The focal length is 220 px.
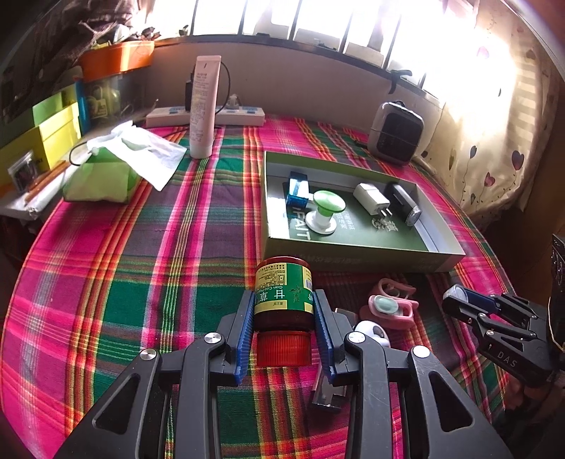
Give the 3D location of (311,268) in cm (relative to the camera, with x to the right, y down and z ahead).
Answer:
(2.5, 2.3, 17.8)

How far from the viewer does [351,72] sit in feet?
1.476

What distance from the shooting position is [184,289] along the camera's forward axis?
15.0 cm

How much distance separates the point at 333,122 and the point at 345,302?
0.560m

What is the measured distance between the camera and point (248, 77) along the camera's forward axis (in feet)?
1.512

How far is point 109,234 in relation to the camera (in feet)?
0.537

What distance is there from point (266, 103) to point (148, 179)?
46.7cm

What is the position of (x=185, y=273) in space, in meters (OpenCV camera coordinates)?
(-0.076, 0.026, 0.159)

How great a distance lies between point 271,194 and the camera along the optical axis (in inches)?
9.57

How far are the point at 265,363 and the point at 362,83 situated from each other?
67.2 centimetres

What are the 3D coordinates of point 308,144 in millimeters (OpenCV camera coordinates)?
(51, -181, 384)

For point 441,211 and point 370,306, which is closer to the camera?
point 370,306

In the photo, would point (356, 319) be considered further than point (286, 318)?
Yes

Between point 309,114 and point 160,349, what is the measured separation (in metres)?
0.625

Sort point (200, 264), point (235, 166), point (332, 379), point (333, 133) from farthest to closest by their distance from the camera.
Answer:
point (333, 133)
point (235, 166)
point (200, 264)
point (332, 379)

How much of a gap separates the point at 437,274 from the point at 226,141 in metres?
0.371

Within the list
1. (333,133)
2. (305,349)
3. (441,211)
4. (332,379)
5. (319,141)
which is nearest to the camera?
(332,379)

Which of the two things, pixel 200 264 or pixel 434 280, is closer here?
pixel 200 264

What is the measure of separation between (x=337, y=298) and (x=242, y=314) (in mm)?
100

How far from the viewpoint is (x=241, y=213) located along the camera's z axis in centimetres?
21.6

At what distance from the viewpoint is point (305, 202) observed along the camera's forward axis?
23.1cm

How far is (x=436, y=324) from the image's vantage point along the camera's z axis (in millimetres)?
166

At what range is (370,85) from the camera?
47.1 cm
